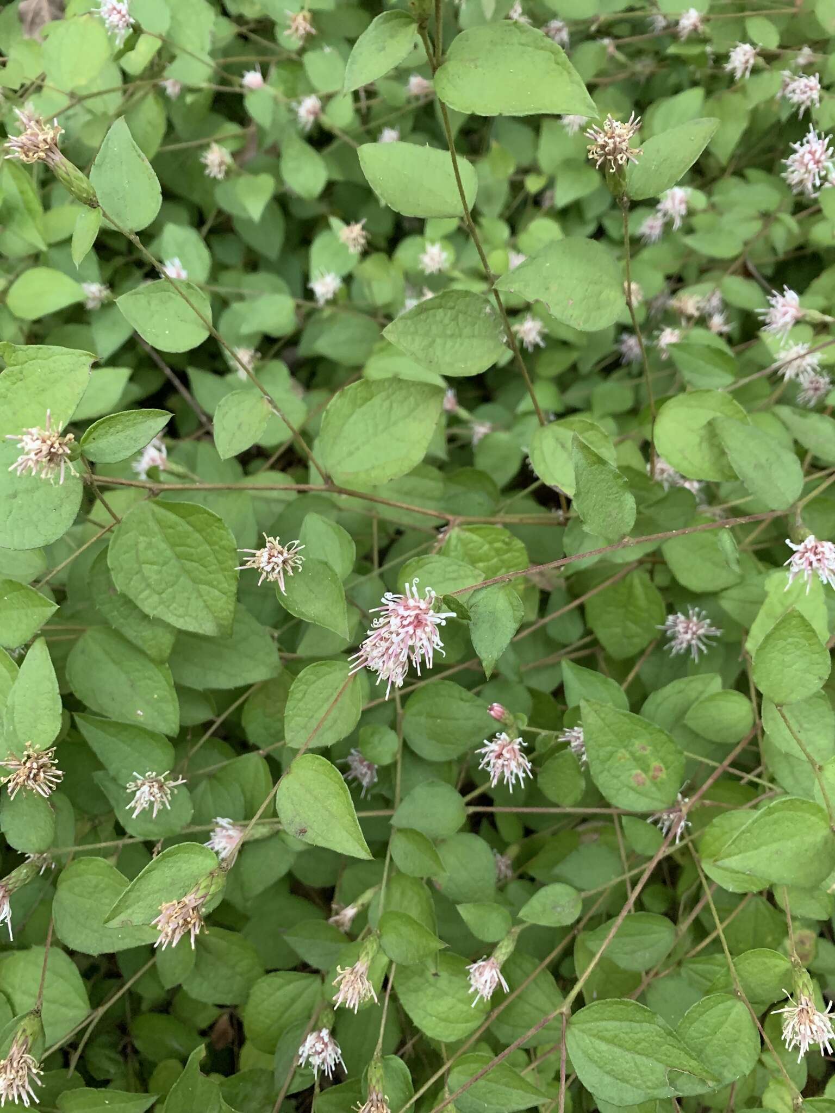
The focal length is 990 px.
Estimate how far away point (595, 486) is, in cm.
19.8
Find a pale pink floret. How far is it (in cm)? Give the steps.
Position in the image: (402, 636)
Edge pixels: (378, 682), (433, 591)
Size in pixels = √((433 − 378)² + (682 − 591)²) = 106 px
Physical size ≈ 2.1 cm
Distance = focal length × physical size / size in pixels = 990 × 2.1 / 106 = 19.6 cm
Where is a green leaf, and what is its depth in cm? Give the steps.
Position in the image: (510, 74)
Edge pixels: (444, 62), (585, 87)
Size in pixels = √((585 − 444)² + (87 − 62)²) = 143 px
Physical size ≈ 2.4 cm
Distance = focal length × physical size / size in pixels = 990 × 2.4 / 143 = 16.6 cm
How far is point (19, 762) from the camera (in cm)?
21.3
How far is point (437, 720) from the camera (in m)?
0.243
